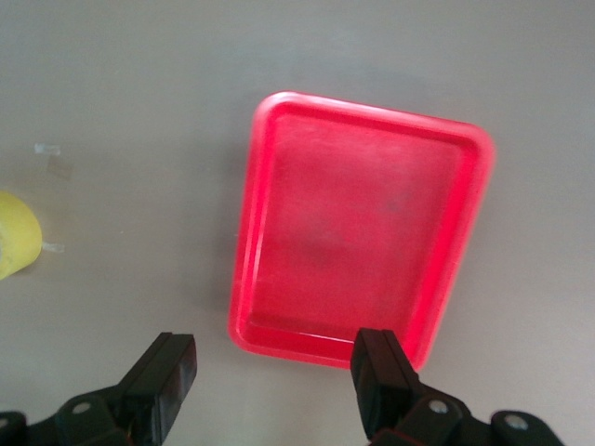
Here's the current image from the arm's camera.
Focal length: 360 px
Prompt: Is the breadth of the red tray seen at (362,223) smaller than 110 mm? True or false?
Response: False.

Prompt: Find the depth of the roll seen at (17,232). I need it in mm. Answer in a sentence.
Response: The camera is 441 mm from the roll seen at (17,232).

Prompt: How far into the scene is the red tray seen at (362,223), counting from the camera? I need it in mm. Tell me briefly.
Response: Close to 446 mm.

